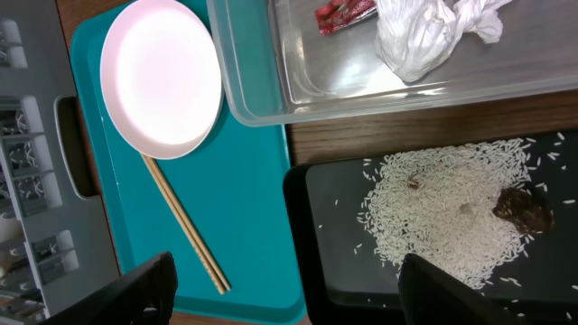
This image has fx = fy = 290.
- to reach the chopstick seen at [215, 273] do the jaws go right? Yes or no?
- No
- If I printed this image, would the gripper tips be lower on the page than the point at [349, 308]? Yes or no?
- No
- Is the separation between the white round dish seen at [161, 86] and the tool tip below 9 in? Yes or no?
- No
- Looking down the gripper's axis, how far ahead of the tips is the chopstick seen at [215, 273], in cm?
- Approximately 21.9 cm
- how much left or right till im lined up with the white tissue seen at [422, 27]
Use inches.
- 3.8 in to the right
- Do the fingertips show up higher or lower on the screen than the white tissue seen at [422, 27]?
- Lower
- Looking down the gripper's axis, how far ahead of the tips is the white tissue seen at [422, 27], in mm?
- Approximately 159 mm
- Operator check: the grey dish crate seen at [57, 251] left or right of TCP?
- Left
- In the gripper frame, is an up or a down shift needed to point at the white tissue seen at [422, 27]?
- Up
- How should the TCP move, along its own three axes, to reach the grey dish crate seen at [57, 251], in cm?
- 31.8 cm to the left, 20.9 cm down, 23.9 cm forward
